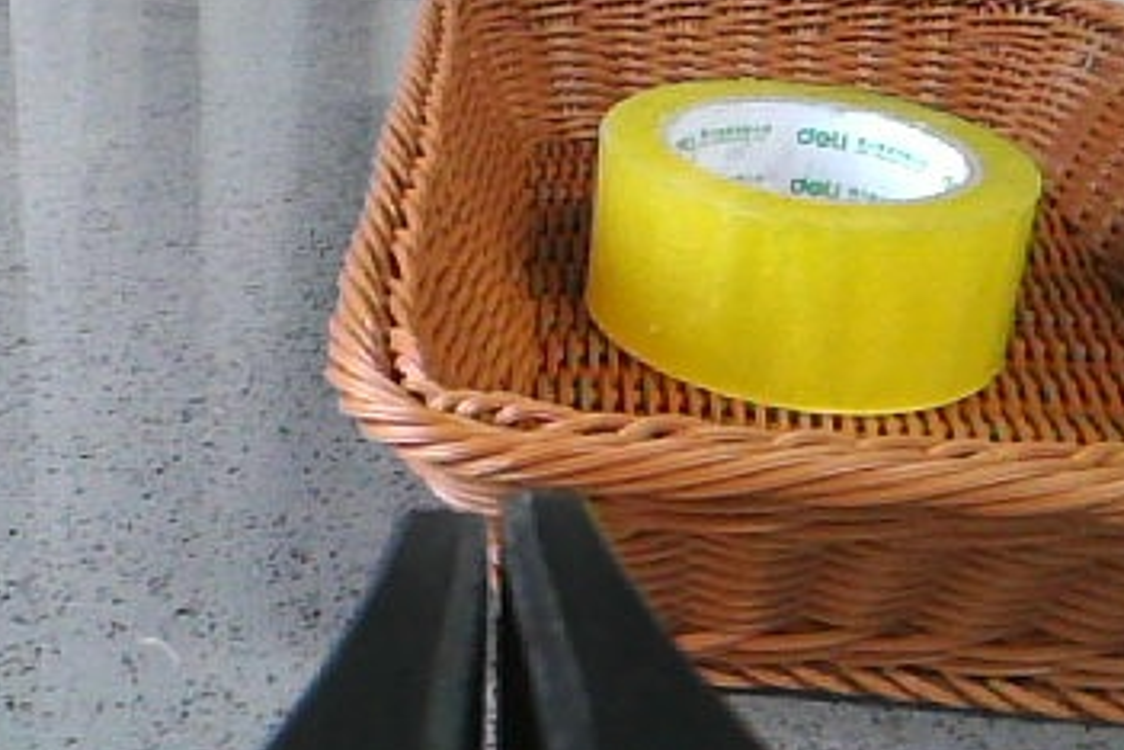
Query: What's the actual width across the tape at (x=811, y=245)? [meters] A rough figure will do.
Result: The tape at (x=811, y=245) is roughly 0.11m across.
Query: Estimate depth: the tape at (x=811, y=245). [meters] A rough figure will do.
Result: The depth of the tape at (x=811, y=245) is 0.35m.
